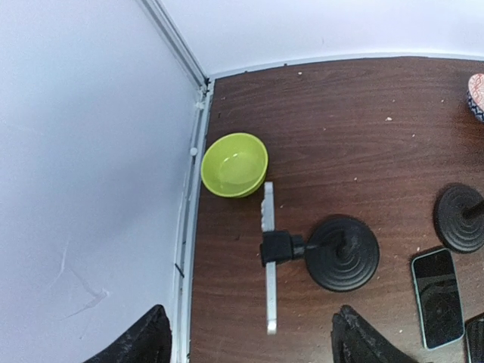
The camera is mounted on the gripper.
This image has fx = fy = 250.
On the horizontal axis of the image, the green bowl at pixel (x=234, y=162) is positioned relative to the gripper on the left.
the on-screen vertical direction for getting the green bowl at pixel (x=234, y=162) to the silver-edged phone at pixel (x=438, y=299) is down
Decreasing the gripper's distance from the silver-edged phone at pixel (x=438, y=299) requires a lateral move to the right.
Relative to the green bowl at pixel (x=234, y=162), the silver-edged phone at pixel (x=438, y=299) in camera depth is closer.
